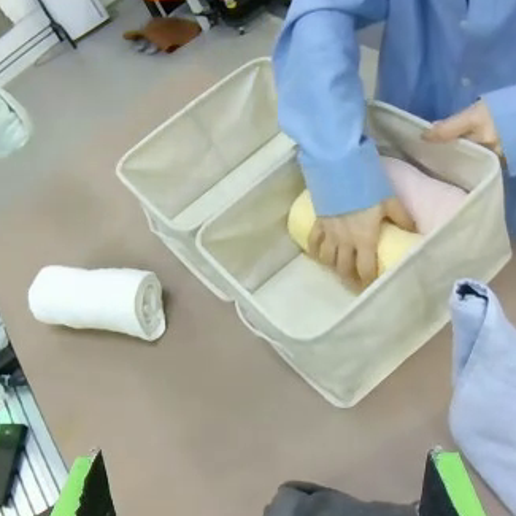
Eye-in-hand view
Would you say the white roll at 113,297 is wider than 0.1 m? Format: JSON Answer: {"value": false}
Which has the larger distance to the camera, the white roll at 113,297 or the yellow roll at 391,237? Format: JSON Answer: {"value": "white roll"}
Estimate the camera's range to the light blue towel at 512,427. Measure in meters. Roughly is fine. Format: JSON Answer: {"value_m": 0.43}
